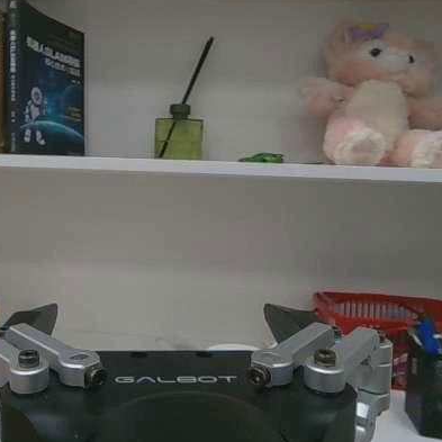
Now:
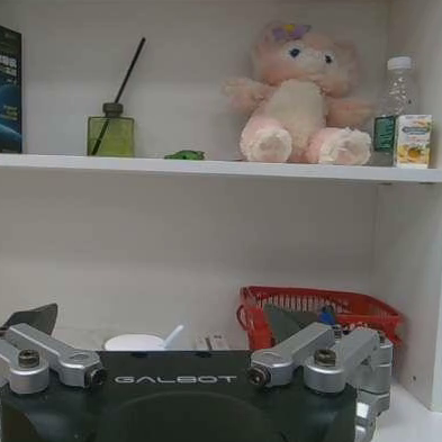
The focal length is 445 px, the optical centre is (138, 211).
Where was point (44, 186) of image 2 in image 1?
[106, 189]
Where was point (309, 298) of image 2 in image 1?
[382, 304]
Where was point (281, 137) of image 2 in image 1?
[375, 140]
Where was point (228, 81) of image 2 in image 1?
[306, 82]
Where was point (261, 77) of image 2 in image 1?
[337, 77]
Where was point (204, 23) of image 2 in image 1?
[273, 22]
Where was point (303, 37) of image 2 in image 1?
[382, 36]
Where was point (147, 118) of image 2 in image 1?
[214, 120]
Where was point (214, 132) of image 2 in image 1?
[283, 134]
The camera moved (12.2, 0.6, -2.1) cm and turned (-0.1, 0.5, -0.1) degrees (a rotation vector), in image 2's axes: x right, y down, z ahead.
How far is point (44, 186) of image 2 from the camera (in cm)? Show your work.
Same point in image 1: (106, 189)
Lens distortion: small
Without the rotation = (106, 189) rotated by (0.1, -0.5, 0.1) degrees = (102, 188)
Shift in x = 102 - 44 = 58 px
Pixels from centre = 102 - 138 = -36 px
Depth = (focal length * move right - pixels from centre * move ahead) / shift = (445 * 12.2 - (-36) * (-2.1)) / 58 = (5429 - 75.6) / 58 = 5353.4 / 58 = 92.3 cm
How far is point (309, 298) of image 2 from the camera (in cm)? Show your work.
Same point in image 1: (382, 304)
Lens distortion: small
Without the rotation = (382, 304) rotated by (0.1, -0.5, 0.1) degrees = (377, 303)
Shift in x = 377 - 309 = 68 px
Pixels from centre = 377 - 138 = 239 px
Depth = (focal length * move right - pixels from centre * move ahead) / shift = (445 * 12.2 - 239 * (-2.1)) / 68 = (5429 - (-501.9)) / 68 = 5930.9 / 68 = 87.2 cm
